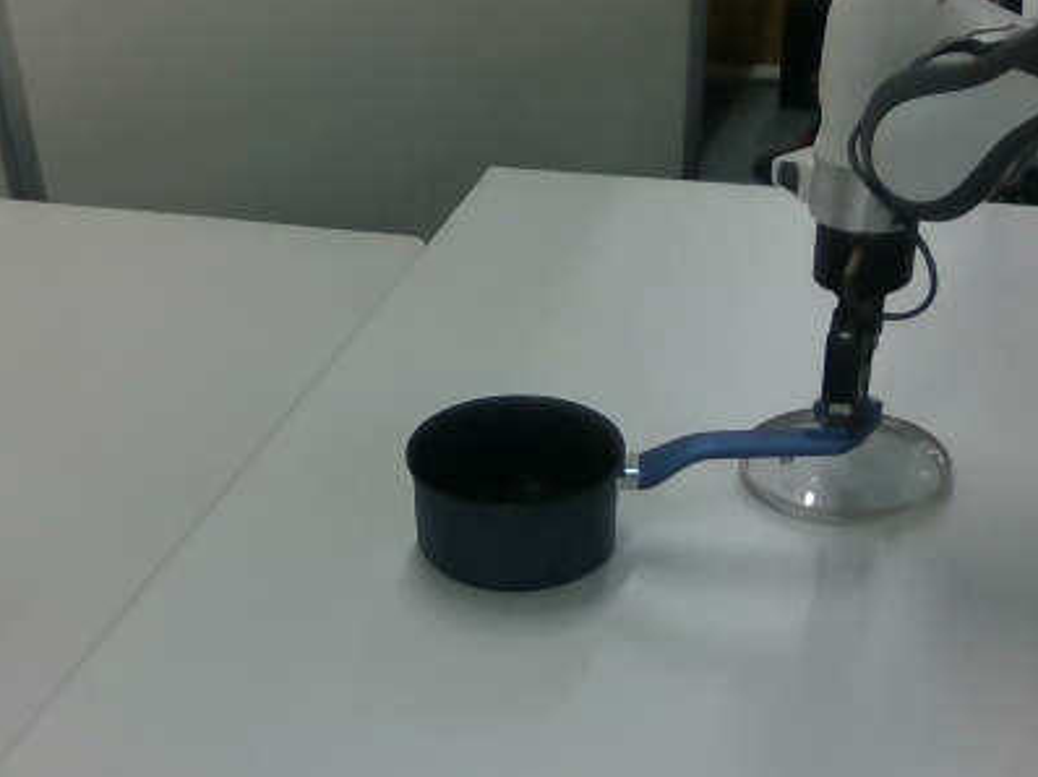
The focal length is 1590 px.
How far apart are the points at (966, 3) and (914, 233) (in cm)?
17.5
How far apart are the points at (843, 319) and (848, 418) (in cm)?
8.3
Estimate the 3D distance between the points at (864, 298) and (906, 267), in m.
0.04
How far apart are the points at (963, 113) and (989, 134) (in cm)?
2.1
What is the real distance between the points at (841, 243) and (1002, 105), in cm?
21.7
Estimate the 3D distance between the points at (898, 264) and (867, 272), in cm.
2.4
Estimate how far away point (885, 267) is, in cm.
118.9
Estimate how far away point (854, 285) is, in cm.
120.0
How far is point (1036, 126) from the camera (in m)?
0.97
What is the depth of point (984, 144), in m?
0.99
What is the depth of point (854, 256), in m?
1.19
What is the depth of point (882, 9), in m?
1.08
